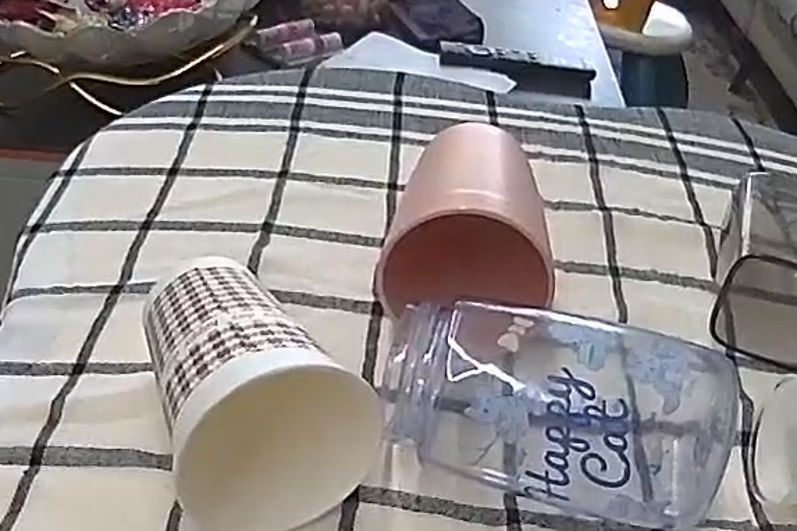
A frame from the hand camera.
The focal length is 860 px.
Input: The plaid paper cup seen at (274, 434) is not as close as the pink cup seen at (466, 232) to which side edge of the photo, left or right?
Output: Right
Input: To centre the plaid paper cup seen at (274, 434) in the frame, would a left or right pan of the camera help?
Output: Left
